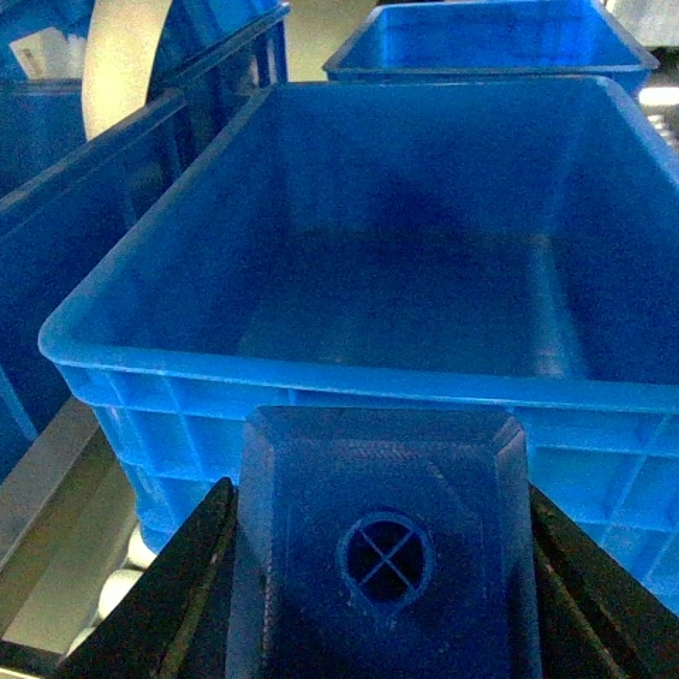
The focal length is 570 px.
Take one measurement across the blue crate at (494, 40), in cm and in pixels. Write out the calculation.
True size ≈ 35.4 cm
Opposite edges: (351, 35), (641, 47)
Size in the image = sqrt((641 - 351)^2 + (47 - 35)^2) = 290 px
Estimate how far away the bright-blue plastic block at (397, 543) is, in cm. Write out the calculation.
True size ≈ 4.0 cm
Opposite edges: (237, 542), (531, 544)
Size in the image = sqrt((531 - 237)^2 + (544 - 542)^2) = 294 px
Depth = focal length * true size / size in the image = 570 * 4.0 / 294 = 7.8 cm
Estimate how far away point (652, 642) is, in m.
0.062
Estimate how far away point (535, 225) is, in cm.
60.1
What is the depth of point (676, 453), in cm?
21.8
